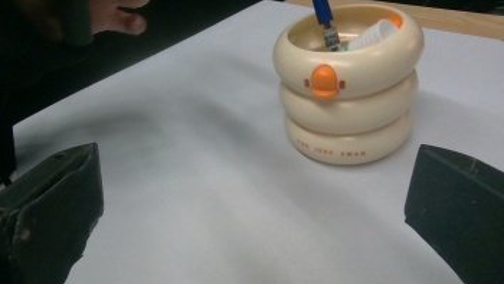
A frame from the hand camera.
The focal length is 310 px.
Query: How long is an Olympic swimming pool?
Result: An Olympic swimming pool is 50 metres long.
Query: Estimate the orange duck beak @ (323, 82)'s real width, not how big it looks in the image. Round it.
Result: 2cm.
Query: how far between the holder @ (350, 87) and the orange duck beak @ (323, 82)
Round it.
Result: 2cm.
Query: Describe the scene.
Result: A cream, ring-stacked container with a duck-like face stands on a pale tabletop with a few items inside it. Two dark gripper fingers frame the view at the left and right, and part of a hand shows at the upper left against a dark background.
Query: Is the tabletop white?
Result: Yes, it looks white.
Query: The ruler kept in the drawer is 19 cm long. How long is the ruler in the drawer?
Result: The ruler in the drawer is 19 cm long.
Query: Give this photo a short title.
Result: Duck-Faced Cup Before a Gripper
